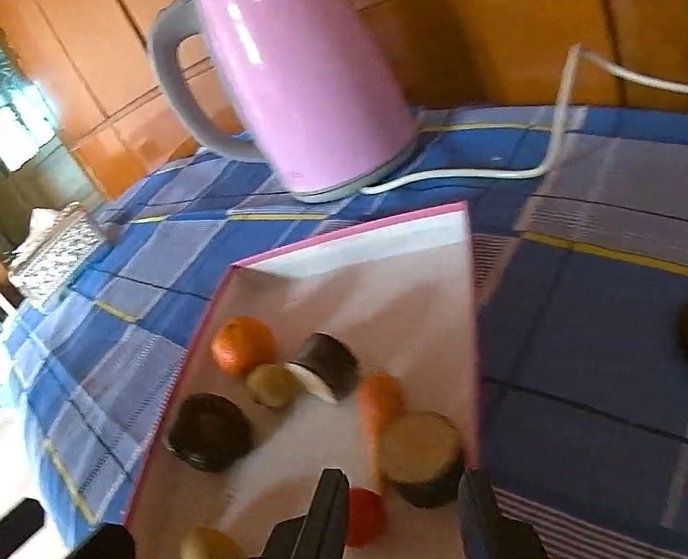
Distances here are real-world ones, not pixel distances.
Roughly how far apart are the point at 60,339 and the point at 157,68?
378 millimetres

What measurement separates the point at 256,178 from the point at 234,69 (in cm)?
21.9

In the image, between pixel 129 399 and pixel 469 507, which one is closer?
pixel 469 507

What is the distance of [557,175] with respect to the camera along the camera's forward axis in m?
0.33

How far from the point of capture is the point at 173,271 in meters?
0.50

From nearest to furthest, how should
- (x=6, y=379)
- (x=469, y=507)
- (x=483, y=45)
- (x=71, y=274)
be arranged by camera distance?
(x=469, y=507) → (x=483, y=45) → (x=6, y=379) → (x=71, y=274)

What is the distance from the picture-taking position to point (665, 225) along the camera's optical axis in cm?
24.6

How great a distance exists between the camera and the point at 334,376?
0.771ft

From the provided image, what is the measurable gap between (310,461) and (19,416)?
1.543 feet

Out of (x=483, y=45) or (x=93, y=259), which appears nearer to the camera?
(x=483, y=45)

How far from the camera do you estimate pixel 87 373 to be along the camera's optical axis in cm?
42.9

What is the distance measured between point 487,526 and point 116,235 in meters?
0.82

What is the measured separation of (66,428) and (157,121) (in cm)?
75.7

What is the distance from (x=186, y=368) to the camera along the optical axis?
0.959 ft

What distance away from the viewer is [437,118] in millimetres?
474

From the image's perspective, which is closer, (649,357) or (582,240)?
(649,357)

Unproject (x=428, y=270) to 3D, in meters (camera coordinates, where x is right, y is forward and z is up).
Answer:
(0.054, 0.294, 0.006)

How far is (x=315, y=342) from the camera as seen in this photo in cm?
24.4

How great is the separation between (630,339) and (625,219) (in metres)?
0.10

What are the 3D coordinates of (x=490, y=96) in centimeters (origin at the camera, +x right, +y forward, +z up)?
(15.6, 47.7, 21.1)

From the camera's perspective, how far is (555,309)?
23.5cm

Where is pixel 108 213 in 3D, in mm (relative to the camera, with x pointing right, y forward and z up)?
(-522, 929, 162)

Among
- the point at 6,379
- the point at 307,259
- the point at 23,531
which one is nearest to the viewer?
the point at 23,531
